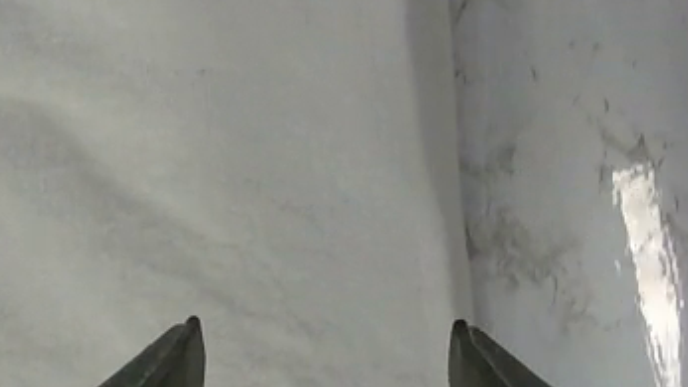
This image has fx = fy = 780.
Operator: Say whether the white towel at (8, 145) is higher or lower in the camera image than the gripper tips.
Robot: higher
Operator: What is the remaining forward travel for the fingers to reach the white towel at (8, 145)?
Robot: 4.2 inches
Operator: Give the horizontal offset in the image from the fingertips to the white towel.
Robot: 4.1 inches left
